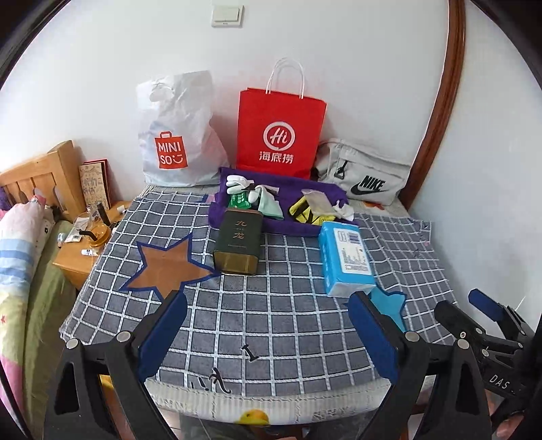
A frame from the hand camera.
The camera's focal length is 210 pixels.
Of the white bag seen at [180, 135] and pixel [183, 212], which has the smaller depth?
The white bag seen at [180, 135]
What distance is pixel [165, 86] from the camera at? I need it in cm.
Approx. 32.6 centimetres
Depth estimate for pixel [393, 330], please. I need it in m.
Approx. 0.071 metres
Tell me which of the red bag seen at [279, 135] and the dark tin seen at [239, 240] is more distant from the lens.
The red bag
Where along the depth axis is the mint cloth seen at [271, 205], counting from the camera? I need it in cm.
Approx. 49.2 centimetres
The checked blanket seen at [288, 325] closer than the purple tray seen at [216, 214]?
Yes
